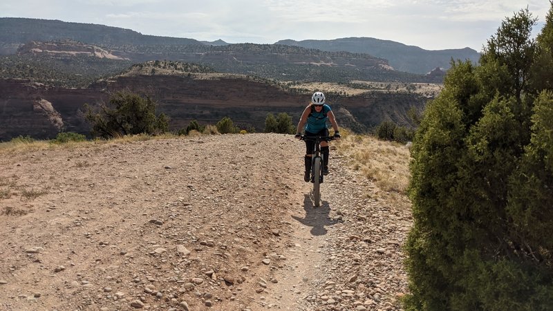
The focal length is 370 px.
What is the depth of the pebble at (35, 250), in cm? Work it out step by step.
Endpoints: (24, 250), (44, 249)
Real span ≈ 25.7 cm
Apparent span = √((44 − 24)² + (250 − 249)²) = 20 px
Distance = focal length × real span / apparent span = 370 × 25.7 / 20 = 475.4 cm
